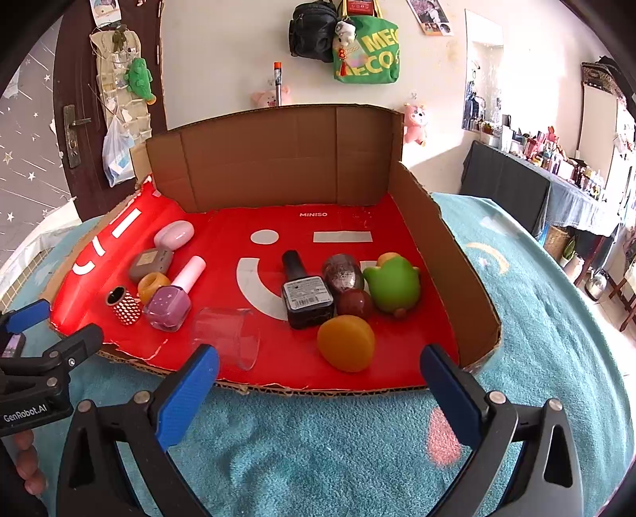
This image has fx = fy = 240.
Q: Grasp planning: width of the black nail polish bottle at 308,298?
A: 3.2 centimeters.
Q: Grasp planning: width of the green toy at 394,280?
A: 4.0 centimeters.
Q: What is the Euclidean distance between the purple polish bottle at 166,311 and the black nail polish bottle at 308,298?
A: 11.2 centimeters.
Q: Work out how far the purple polish bottle at 166,311 is from the camera's viewpoint.
A: 16.2 centimeters.
